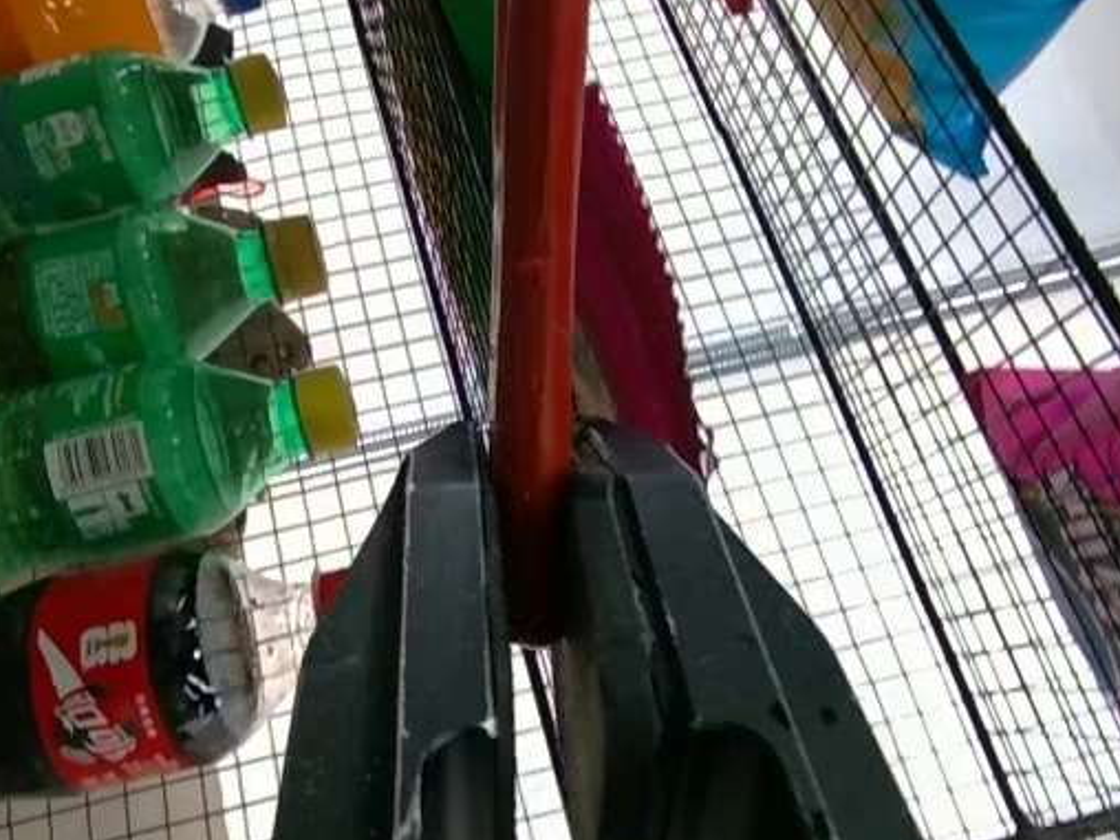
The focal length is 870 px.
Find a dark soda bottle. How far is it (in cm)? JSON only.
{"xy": [76, 682], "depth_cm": 22.9}
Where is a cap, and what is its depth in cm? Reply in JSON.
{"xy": [292, 237], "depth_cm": 32.5}
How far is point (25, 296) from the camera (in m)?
0.300
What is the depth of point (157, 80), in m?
0.333
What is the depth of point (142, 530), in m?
0.280
